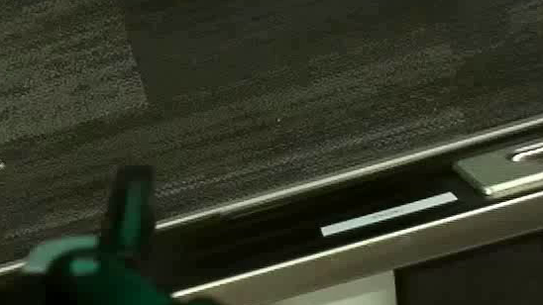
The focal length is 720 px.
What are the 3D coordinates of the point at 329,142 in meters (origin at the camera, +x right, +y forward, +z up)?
(0.097, 1.231, 0.018)

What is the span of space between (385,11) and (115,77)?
1.509ft

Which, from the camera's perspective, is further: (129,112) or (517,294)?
(129,112)

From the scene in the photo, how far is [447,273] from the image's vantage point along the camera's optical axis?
377mm

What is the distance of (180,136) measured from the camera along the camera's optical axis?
1218 mm

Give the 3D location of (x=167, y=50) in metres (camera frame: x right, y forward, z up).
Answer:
(-0.173, 1.191, 0.170)

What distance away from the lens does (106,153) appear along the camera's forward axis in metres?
1.217

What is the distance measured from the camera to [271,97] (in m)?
1.214

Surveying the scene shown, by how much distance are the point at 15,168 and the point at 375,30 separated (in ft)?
2.132

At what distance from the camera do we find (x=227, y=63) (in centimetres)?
120.0

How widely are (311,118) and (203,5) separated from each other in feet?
0.852

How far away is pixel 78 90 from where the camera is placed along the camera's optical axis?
1195mm

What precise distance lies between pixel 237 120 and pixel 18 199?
402 mm

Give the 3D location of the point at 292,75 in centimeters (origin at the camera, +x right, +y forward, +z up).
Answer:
(3.4, 120.9, 12.8)

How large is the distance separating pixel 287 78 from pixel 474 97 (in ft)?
1.024

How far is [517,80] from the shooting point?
122.7cm

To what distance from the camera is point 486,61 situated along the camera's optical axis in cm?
122.0

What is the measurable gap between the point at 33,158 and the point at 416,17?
26.95 inches

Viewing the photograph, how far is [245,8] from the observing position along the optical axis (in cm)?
118.5

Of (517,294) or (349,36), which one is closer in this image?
(517,294)
